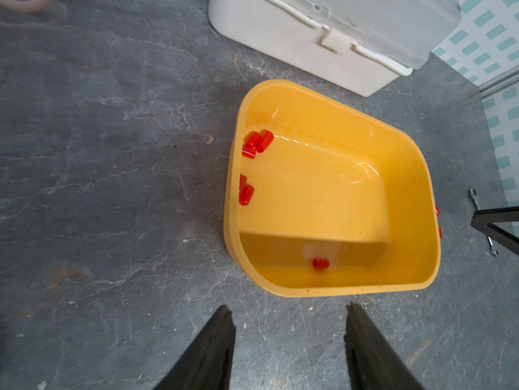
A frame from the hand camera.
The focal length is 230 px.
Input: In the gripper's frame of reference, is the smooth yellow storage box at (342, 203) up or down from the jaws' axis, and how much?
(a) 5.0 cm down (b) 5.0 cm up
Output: (a)
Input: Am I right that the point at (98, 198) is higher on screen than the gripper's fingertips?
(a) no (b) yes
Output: (b)
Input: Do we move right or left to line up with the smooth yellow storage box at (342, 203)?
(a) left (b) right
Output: (b)
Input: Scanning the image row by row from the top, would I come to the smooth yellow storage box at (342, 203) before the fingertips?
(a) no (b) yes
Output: (b)
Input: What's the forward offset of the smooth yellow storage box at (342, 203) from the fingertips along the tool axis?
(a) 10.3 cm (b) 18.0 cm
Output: (b)
